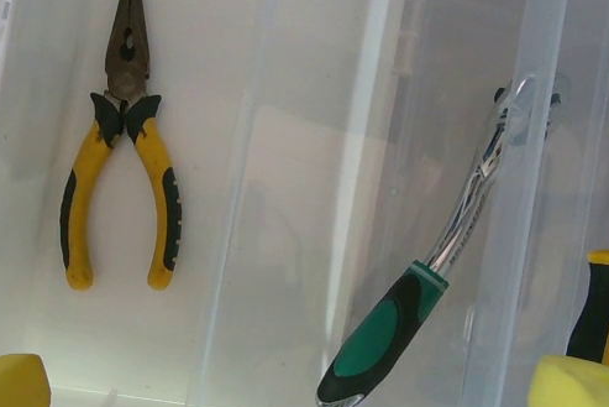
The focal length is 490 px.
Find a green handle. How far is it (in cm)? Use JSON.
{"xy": [368, 354], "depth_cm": 17.1}
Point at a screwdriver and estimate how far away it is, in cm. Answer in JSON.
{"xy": [602, 337], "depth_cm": 14.8}
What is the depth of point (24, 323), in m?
0.243
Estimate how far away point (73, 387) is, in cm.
24.6
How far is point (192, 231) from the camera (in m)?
0.250
